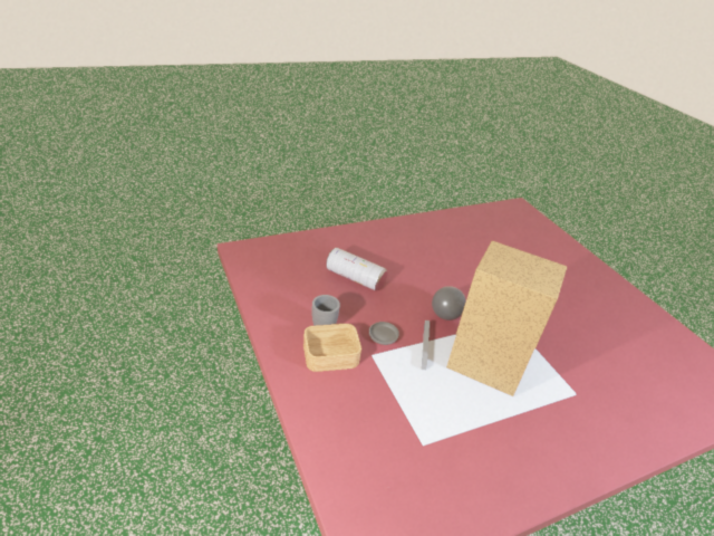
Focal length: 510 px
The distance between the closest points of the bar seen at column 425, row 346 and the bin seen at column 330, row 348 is 0.12m.
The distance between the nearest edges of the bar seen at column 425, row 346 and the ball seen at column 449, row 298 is 0.02m.
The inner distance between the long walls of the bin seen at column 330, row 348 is 0.08m.
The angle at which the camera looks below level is 37°.
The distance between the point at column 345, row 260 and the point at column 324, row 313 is 0.20m.
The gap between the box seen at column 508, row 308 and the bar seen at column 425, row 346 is 0.04m.
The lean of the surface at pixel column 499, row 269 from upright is 90°.
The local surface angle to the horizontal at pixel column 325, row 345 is 0°.
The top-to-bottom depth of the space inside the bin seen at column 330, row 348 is 0.03m.
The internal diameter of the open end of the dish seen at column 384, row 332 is 0.06m.
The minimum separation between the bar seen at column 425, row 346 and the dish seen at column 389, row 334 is 0.05m.
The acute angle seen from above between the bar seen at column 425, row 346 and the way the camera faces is 4°.
